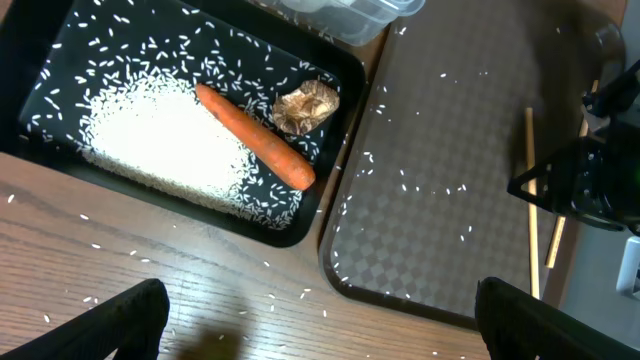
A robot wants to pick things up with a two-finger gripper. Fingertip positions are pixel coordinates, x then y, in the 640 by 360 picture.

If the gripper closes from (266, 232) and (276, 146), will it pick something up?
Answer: No

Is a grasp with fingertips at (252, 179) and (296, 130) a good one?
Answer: No

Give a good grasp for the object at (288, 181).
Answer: [[247, 180], [258, 94]]

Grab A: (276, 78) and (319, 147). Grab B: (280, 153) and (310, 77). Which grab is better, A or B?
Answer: A

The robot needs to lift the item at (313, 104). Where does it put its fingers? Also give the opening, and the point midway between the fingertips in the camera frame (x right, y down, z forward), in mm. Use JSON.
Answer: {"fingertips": [[286, 82], [319, 137]], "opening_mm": 62, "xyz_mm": [-19, -68, 316]}

